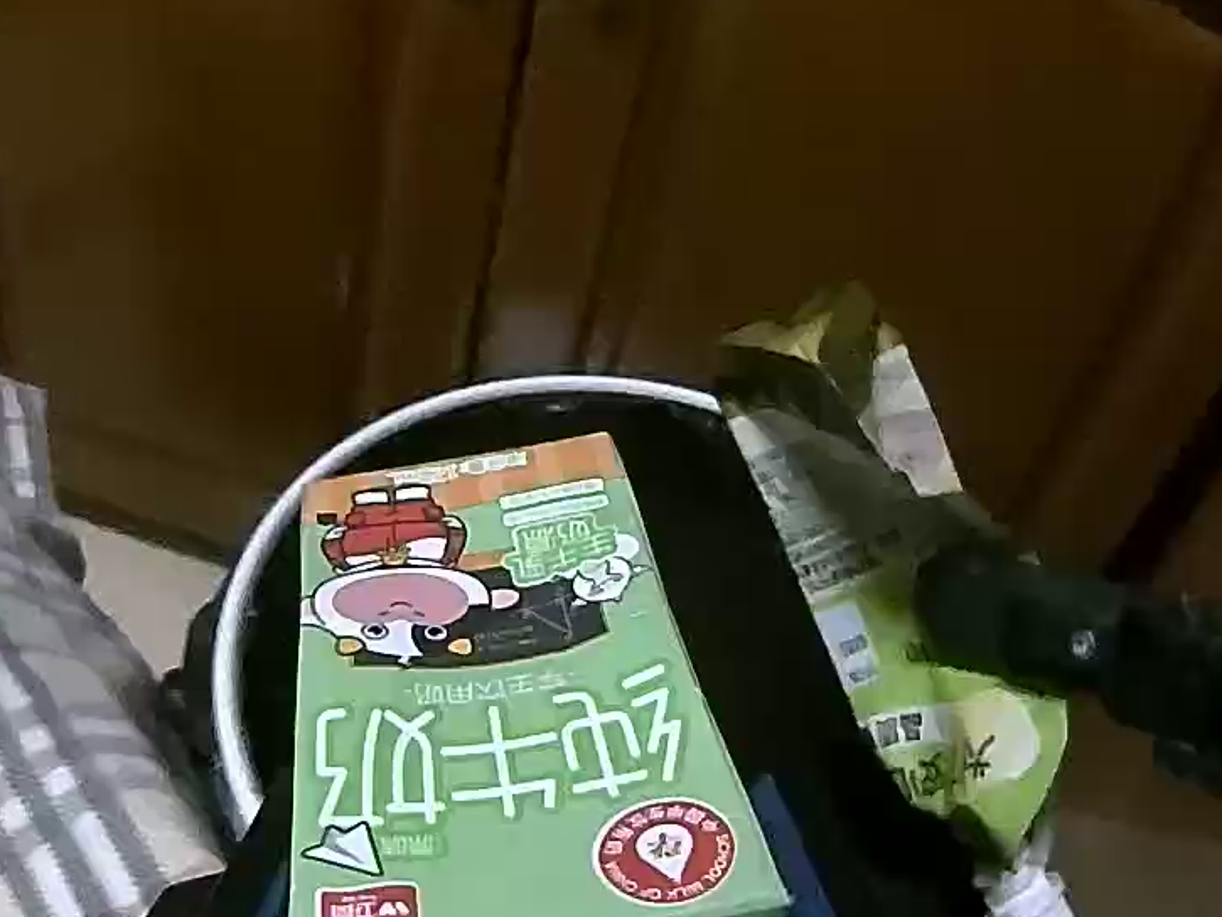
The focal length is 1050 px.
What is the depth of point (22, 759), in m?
0.20
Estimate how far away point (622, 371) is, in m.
0.64
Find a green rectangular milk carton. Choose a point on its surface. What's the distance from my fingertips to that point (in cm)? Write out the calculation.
Where the fingertips would meet: at (534, 802), depth: about 13.1 cm
Green rectangular milk carton: at (513, 718), depth: about 10.6 cm
Forward = object depth - fingertip depth = 10.6 - 13.1 = -2.5 cm
Right of the fingertips: about -0.2 cm
Down from the fingertips: about -1.5 cm
Straight-line distance = sqrt(forward^2 + right^2 + down^2) = sqrt((-2.5)^2 + (-0.2)^2 + (-1.5)^2) = 2.9 cm
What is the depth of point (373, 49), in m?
0.53
